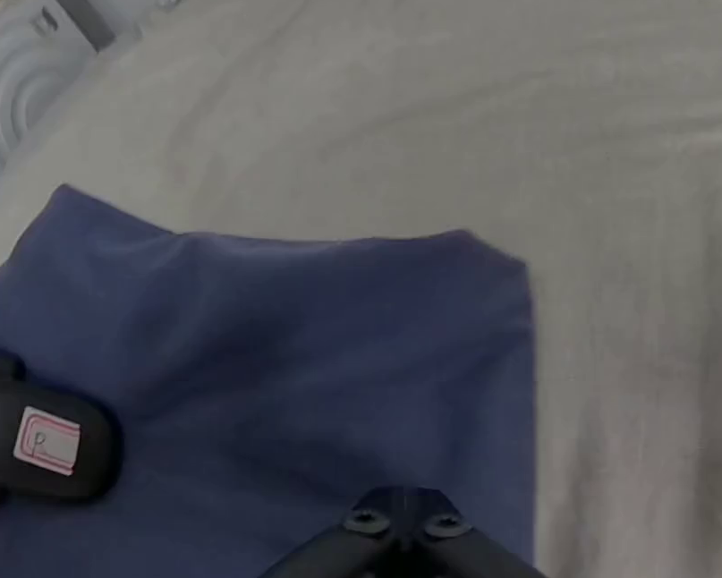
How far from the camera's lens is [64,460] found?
155 mm

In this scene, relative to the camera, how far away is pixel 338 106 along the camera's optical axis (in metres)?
0.318

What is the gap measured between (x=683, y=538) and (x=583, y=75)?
0.217m

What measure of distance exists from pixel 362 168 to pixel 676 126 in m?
0.159

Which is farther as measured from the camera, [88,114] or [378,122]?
[88,114]

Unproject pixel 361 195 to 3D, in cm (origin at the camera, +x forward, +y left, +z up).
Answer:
(25.4, 0.0, 4.7)

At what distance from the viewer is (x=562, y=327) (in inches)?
6.49

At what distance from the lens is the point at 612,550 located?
119mm

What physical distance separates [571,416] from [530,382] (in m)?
0.018

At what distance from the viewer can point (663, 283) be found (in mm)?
154

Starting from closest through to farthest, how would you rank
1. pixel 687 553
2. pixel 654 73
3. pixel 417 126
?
pixel 687 553 < pixel 654 73 < pixel 417 126

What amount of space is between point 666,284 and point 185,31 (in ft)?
2.705

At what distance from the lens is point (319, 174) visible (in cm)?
28.2

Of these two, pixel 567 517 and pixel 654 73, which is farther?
pixel 654 73

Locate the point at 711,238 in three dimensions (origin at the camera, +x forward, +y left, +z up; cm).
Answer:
(15.2, -12.5, 1.7)

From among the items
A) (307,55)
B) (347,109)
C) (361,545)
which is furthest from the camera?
(307,55)

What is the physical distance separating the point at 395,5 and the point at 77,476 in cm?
40.3

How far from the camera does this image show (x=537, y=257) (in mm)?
185

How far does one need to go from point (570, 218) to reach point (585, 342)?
0.181 ft

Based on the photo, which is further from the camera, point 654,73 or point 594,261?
point 654,73

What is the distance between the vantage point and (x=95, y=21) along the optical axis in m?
1.381

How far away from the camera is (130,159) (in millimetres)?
464

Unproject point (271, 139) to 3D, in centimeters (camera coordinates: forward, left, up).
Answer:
(33.4, 6.2, 10.1)
